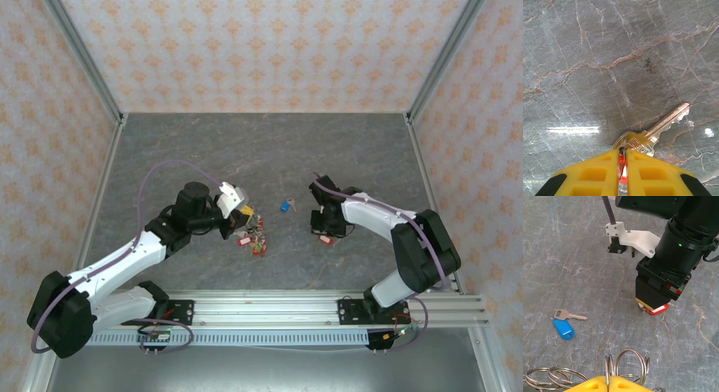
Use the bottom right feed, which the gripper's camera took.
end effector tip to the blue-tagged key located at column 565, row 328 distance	0.219 metres
